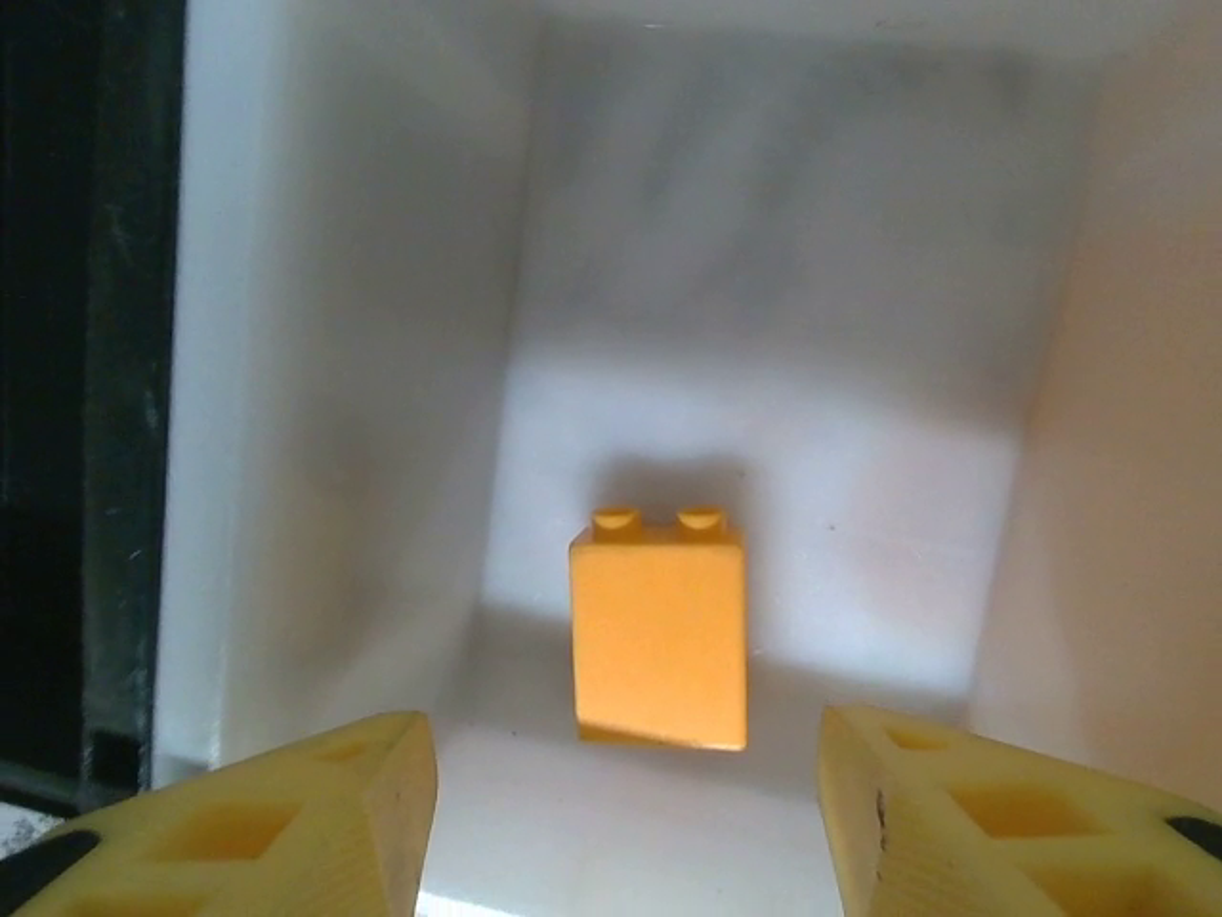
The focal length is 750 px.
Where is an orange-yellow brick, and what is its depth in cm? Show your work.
Pixel: (659, 640)
Edges: (658, 524), (658, 744)
Size in pixels = 744 - 524 = 220 px
Physical size ≈ 4.0 cm
Distance from the camera = focal length * physical size / size in pixels = 750 * 4.0 / 220 = 13.6 cm
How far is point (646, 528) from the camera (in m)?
0.142
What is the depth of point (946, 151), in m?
0.131
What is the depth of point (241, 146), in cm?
7.3
